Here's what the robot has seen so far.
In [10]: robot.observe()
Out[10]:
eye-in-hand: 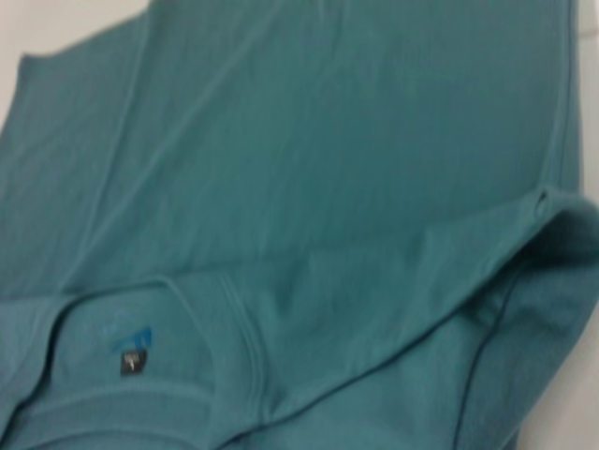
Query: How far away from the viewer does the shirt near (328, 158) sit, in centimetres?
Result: About 35.4 centimeters
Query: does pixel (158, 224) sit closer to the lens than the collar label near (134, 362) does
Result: No
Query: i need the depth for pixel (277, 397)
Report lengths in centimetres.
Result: About 28.6 centimeters
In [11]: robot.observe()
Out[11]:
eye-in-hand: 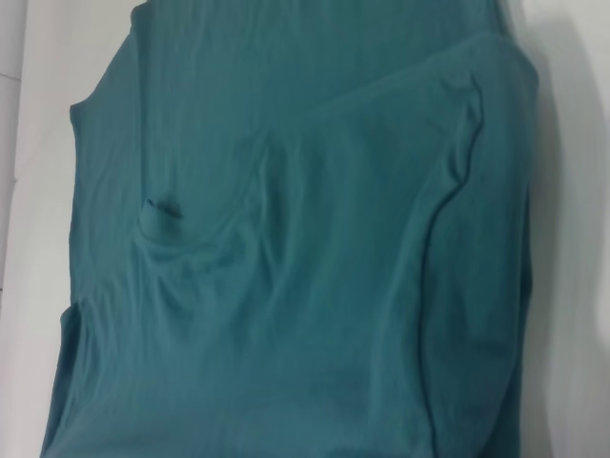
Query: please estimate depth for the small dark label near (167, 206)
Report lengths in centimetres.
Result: About 46.3 centimeters
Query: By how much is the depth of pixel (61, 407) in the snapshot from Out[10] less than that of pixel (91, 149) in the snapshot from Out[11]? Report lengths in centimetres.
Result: 28.3 centimeters
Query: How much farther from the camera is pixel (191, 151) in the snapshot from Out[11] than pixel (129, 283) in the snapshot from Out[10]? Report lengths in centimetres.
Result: 6.0 centimeters
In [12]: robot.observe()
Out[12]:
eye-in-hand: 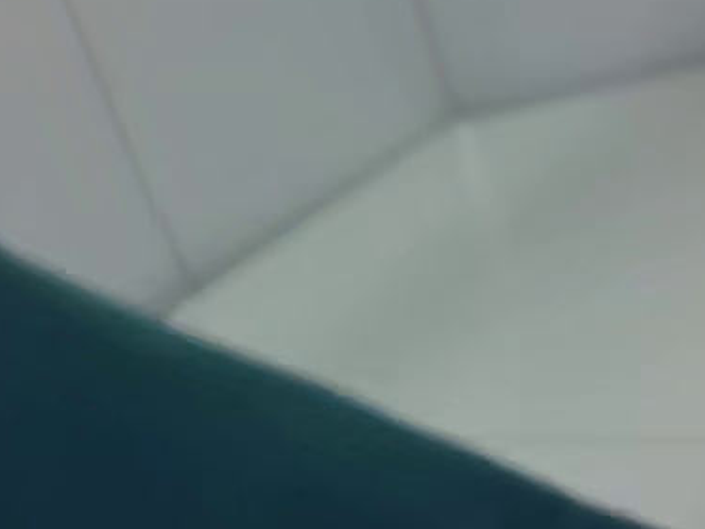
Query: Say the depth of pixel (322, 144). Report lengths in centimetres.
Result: About 104.6 centimeters
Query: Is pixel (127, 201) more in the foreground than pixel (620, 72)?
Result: Yes
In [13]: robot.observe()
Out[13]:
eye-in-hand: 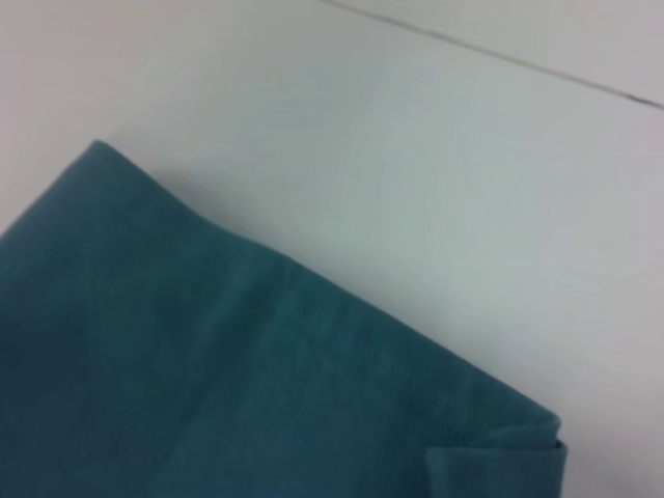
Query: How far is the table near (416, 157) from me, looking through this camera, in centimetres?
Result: About 31.2 centimeters
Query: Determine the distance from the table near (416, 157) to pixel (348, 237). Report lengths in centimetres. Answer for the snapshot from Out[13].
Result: About 5.6 centimeters
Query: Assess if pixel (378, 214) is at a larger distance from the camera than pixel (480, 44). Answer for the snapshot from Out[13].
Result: No
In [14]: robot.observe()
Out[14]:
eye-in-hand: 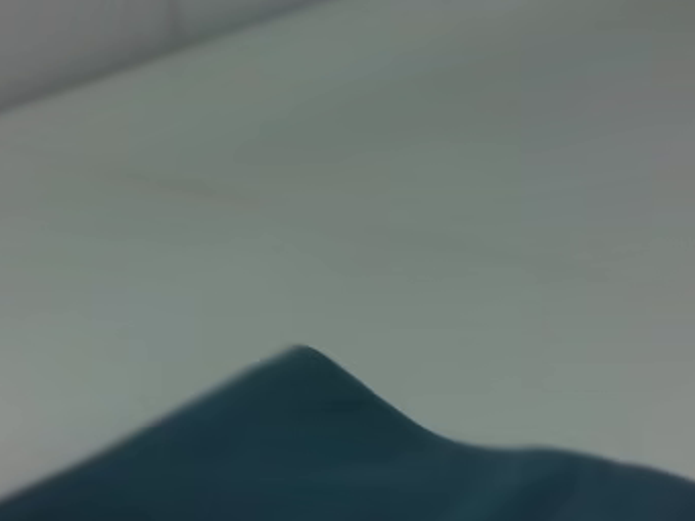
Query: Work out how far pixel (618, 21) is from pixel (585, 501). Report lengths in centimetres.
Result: About 58.0 centimeters
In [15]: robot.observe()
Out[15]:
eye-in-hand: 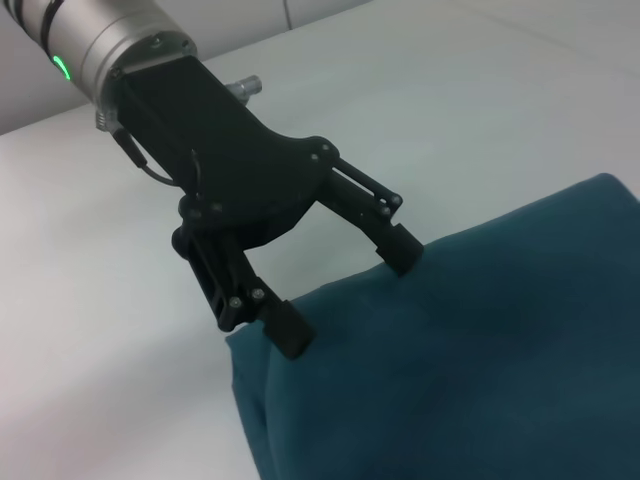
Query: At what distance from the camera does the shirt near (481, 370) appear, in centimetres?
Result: About 32.8 centimeters
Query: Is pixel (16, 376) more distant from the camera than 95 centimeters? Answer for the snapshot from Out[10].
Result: No
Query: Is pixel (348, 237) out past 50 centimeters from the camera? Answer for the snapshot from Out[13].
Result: No
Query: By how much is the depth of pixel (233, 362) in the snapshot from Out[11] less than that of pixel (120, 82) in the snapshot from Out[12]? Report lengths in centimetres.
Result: 53.1 centimeters
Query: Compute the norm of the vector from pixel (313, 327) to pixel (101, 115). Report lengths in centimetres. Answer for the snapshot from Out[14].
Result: About 40.0 centimeters
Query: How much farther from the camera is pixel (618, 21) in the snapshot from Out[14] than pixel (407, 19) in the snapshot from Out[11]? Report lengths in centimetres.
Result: 57.5 centimeters
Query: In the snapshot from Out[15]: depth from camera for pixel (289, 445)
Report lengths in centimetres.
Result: About 31.6 centimeters
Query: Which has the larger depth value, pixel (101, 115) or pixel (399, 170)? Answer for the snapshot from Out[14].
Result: Pixel (101, 115)
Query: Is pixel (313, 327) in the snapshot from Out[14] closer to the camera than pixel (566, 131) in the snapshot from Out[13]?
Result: No
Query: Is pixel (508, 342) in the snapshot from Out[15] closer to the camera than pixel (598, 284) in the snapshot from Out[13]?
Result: No
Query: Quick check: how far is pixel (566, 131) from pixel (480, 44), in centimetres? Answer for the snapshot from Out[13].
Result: About 7.3 centimeters
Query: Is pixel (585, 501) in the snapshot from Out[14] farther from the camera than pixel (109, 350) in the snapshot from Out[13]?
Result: Yes
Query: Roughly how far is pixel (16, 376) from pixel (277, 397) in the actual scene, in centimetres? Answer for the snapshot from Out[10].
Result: About 21.4 centimeters
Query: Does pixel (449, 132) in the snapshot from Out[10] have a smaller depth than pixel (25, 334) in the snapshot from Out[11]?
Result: Yes
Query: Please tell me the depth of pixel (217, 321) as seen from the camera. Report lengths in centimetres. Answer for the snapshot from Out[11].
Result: About 37.5 centimeters
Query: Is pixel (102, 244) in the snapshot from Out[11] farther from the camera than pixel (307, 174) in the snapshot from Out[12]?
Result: No
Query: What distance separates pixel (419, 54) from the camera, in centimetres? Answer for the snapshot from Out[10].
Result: About 36.0 centimeters
